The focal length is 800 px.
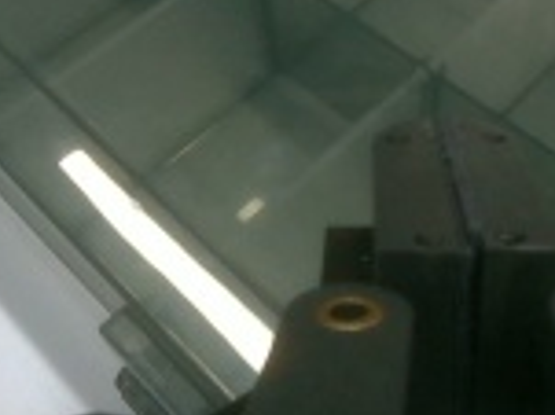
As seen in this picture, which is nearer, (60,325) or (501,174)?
(501,174)

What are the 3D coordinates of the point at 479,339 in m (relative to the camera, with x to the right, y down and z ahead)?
(0.020, 0.013, 0.078)

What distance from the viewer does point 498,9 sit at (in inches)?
5.52

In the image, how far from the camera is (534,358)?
77mm

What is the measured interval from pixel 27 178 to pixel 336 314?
0.269ft

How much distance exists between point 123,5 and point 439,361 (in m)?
0.16

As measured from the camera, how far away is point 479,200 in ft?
0.28

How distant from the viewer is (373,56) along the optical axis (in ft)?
0.51

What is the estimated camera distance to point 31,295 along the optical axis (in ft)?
0.56

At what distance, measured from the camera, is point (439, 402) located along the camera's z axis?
0.08 metres

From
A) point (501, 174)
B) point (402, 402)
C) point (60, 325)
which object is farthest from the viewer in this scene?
point (60, 325)

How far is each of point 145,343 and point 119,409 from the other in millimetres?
43

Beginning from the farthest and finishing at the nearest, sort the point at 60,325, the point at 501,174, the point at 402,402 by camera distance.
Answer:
the point at 60,325, the point at 501,174, the point at 402,402

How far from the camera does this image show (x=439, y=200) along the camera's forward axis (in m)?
0.09

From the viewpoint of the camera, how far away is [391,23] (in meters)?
0.20

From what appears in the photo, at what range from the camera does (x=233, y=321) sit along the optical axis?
112 millimetres

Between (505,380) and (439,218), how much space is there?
0.02 meters

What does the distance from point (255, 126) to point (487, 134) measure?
3.32 inches

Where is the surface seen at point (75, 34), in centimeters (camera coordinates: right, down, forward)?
(-5.1, -4.4, 20.6)

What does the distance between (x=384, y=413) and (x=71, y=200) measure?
0.09 metres

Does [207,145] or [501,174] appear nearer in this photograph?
[501,174]

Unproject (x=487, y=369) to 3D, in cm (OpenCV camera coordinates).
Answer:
(2.1, 1.6, 7.9)
